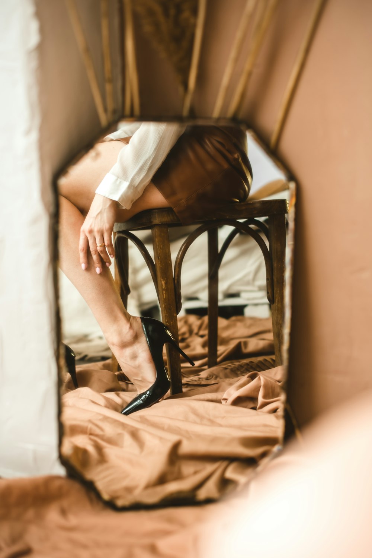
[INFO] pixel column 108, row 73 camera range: 23.3 in.
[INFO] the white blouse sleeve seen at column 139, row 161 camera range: 32.0 in.
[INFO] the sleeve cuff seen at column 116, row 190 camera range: 33.2 in.
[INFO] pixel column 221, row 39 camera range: 23.8 in.
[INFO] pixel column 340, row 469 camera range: 23.2 in.
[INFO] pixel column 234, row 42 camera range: 23.5 in.
